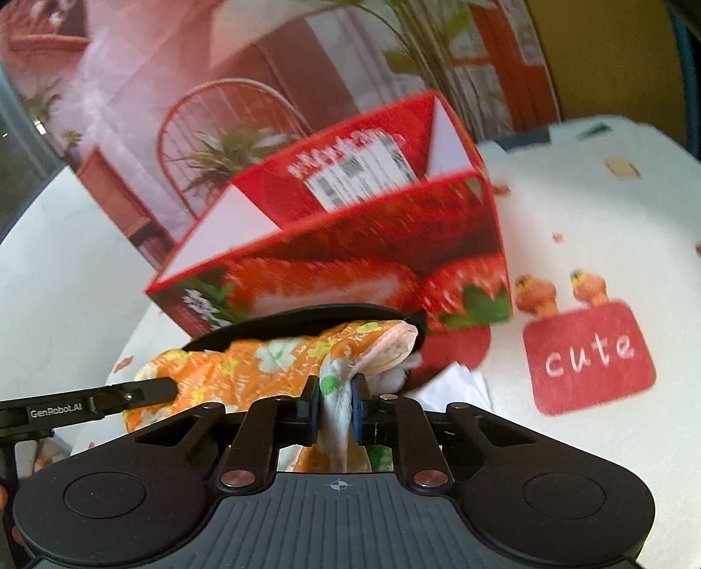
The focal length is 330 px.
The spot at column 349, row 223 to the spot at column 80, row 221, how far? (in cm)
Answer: 126.4
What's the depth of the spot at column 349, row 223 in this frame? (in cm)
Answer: 18.7
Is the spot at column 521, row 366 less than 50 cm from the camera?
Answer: Yes
